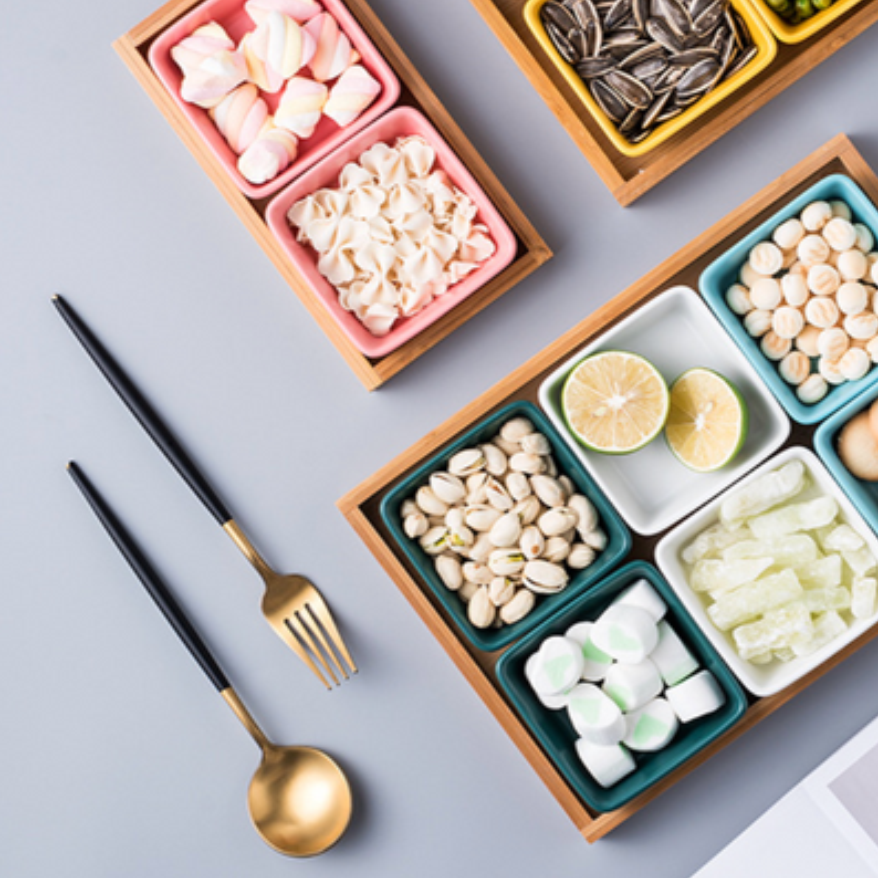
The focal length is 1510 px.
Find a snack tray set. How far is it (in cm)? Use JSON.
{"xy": [691, 496], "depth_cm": 69.4}
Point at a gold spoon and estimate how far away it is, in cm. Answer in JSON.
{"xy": [284, 772], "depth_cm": 72.1}
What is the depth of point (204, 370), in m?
0.730
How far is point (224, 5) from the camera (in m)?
0.696
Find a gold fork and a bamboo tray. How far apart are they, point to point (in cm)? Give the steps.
Gold fork: pixel (279, 591), depth ≈ 72.1 cm
Bamboo tray: pixel (644, 542), depth ≈ 70.0 cm
Difference across the image ≈ 17.7 cm
Depth difference = 72.1 - 70.0 = 2.1 cm
Distance = √(difference across the image² + depth difference²) = √(17.7² + 2.1²) = 17.8 cm
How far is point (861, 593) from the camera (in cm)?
66.8
